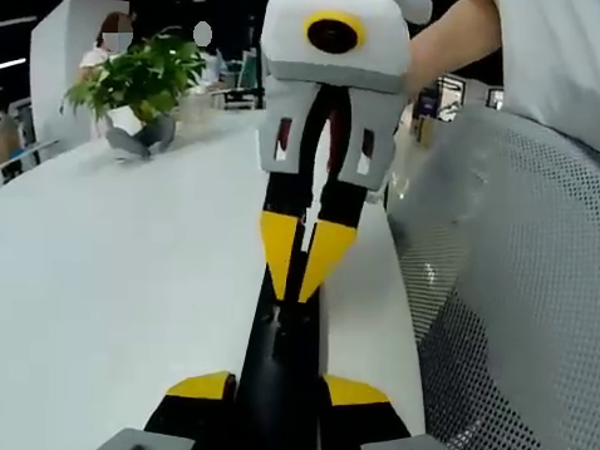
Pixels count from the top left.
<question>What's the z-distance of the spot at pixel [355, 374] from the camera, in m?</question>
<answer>The depth is 0.126 meters.</answer>
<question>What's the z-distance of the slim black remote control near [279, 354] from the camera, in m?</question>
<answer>The depth is 0.122 meters.</answer>
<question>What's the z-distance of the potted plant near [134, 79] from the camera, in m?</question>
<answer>The depth is 0.449 meters.</answer>
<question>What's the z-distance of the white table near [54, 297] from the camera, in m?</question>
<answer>The depth is 0.142 meters.</answer>
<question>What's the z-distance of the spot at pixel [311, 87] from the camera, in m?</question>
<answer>The depth is 0.138 meters.</answer>
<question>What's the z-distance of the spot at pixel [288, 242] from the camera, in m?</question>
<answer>The depth is 0.140 meters.</answer>
